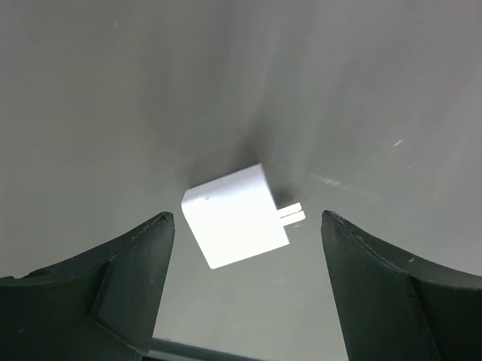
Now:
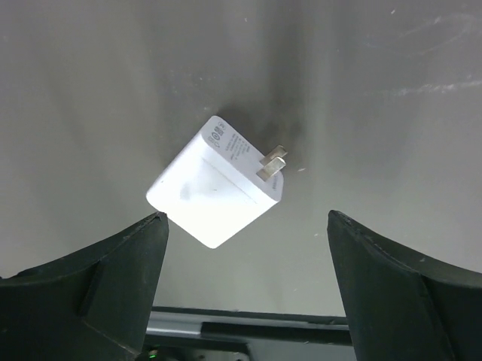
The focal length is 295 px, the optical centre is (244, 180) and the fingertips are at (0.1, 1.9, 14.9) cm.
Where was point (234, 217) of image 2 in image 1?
[249, 246]
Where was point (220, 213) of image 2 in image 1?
[239, 240]
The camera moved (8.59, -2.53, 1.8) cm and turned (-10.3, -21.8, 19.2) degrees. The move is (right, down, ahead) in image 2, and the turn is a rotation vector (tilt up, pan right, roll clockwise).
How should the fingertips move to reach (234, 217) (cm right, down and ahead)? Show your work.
Match in image 1: (249, 246)
Lens distortion: small
Without the rotation = (249, 246) rotated by (10.3, 21.8, -19.2) degrees = (379, 170)
Disparity in x = 379 − 234 = 145 px
Pixels from centre = 379 − 244 = 135 px
Depth = (focal length × move right − pixels from centre × move ahead) / disparity = (295 × 8.59 − 135 × 1.8) / 145 = (2534.05 − 243) / 145 = 2291.05 / 145 = 15.8 cm
Right of the camera = (x − centre x) × depth / focal length = (234 − 244) × 15.8 / 295 = -0.5 cm
Down from the camera = (y − centre y) × depth / focal length = (217 − 180) × 15.8 / 295 = 2.0 cm
Offset = (right, down, depth) − fingertips = (-0.5, 2.0, 15.8) − (0.1, 1.9, 14.9) = (-0.6, 0.1, 0.9) cm
Between the fingers? maybe
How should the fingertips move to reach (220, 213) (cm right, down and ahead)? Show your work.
Match in image 1: (239, 240)
Lens distortion: small
Without the rotation = (239, 240) rotated by (10.3, 21.8, -19.2) degrees = (366, 168)
Disparity in x = 366 − 220 = 146 px
Pixels from centre = 366 − 244 = 122 px
Depth = (focal length × move right − pixels from centre × move ahead) / disparity = (295 × 8.59 − 122 × 1.8) / 146 = (2534.05 − 219.6) / 146 = 2314.45 / 146 = 15.9 cm
Right of the camera = (x − centre x) × depth / focal length = (220 − 244) × 15.9 / 295 = -1.3 cm
Down from the camera = (y − centre y) × depth / focal length = (213 − 180) × 15.9 / 295 = 1.8 cm
Offset = (right, down, depth) − fingertips = (-1.3, 1.8, 15.9) − (0.1, 1.9, 14.9) = (-1.4, -0.1, 1.0) cm
Between the fingers? maybe
